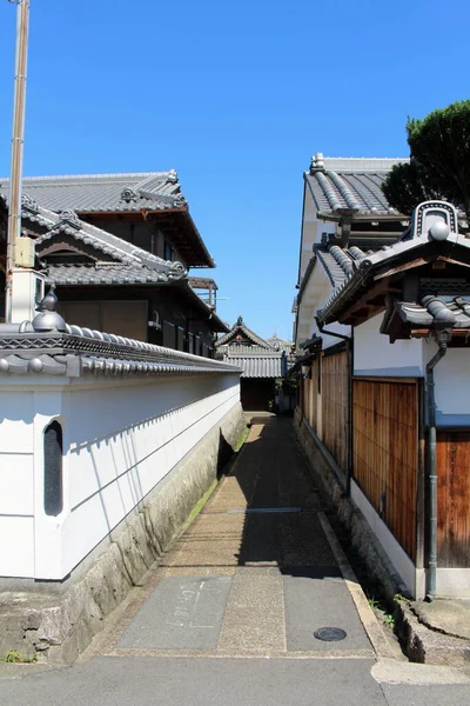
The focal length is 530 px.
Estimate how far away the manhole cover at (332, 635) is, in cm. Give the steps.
Opposite edges: (313, 634), (346, 634)
Actual span ≈ 36.1 cm
Span in pixels = 346 − 313 = 33 px
Depth = focal length × actual span / span in pixels = 530 × 36.1 / 33 = 579.8 cm
